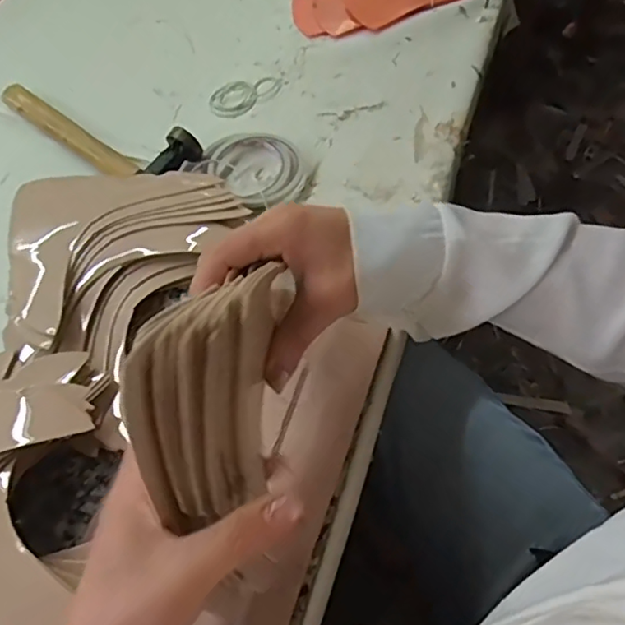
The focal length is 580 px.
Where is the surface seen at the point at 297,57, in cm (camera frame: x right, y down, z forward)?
(-1.7, -28.3, 65.1)

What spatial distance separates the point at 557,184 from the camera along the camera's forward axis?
1.446m

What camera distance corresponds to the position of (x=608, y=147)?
1472 millimetres

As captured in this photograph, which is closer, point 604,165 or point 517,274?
point 517,274

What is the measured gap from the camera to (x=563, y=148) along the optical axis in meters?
1.484

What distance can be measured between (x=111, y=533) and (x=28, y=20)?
27.10 inches

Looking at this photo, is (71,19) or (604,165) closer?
(71,19)

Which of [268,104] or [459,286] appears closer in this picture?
[459,286]

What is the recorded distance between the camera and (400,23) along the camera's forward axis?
0.666 m

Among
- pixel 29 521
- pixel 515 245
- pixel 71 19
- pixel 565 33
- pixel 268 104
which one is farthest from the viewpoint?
pixel 565 33

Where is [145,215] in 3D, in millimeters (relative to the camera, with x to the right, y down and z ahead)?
(-140, -81, 491)

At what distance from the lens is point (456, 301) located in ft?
1.191

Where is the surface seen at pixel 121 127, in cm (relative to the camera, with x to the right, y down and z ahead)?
(-20.1, -19.4, 61.3)

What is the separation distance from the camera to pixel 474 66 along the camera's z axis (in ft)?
2.031

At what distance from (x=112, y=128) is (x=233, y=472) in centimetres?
45.6

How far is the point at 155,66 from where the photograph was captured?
0.665 m

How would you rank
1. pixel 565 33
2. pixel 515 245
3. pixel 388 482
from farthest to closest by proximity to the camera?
pixel 565 33
pixel 388 482
pixel 515 245

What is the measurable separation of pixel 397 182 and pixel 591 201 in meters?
1.062

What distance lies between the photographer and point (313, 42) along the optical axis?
66.1 cm

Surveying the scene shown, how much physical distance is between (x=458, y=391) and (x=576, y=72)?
156.4cm

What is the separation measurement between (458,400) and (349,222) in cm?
26.9

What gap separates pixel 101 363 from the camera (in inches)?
16.90

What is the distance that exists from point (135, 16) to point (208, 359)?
2.047ft
